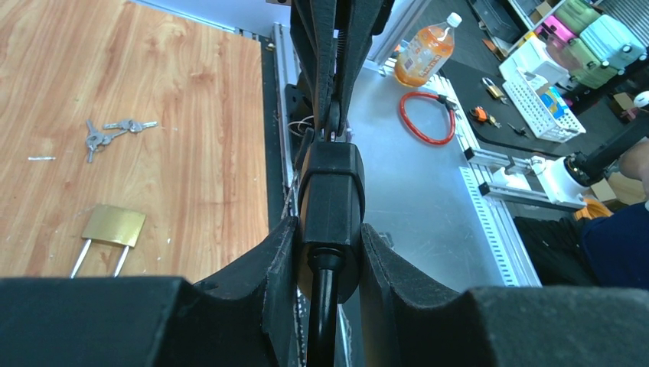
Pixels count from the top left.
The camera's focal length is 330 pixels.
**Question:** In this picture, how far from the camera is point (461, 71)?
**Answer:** About 1183 mm.

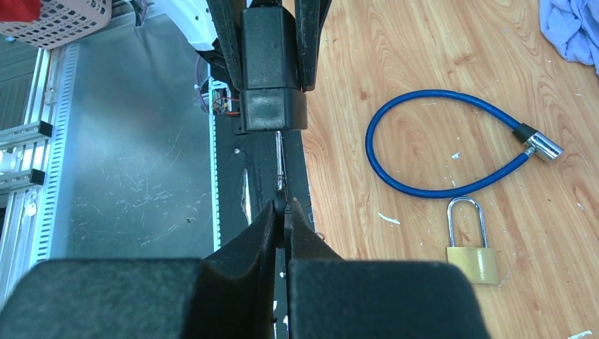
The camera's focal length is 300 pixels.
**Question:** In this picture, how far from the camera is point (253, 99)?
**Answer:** About 118 mm.

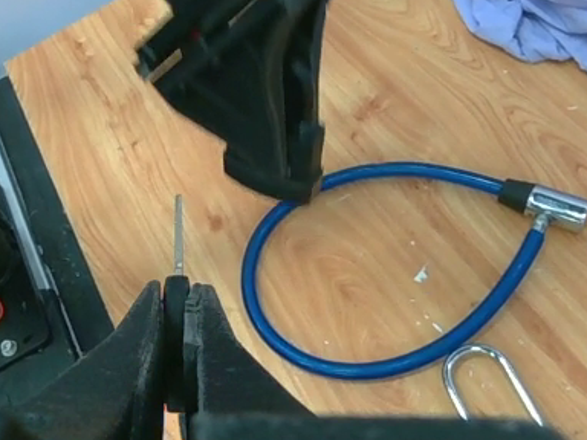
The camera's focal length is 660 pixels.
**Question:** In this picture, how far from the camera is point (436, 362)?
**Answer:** About 470 mm.

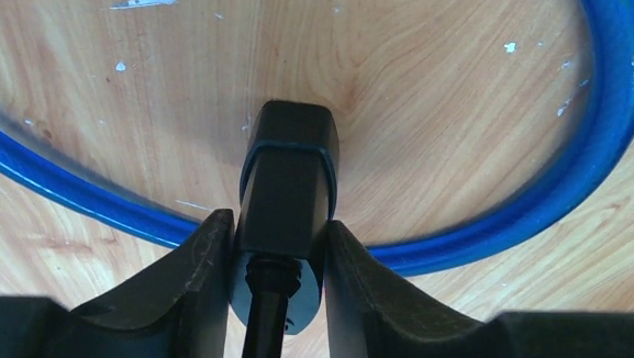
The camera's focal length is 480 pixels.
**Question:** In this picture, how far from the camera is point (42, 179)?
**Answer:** About 161 mm.

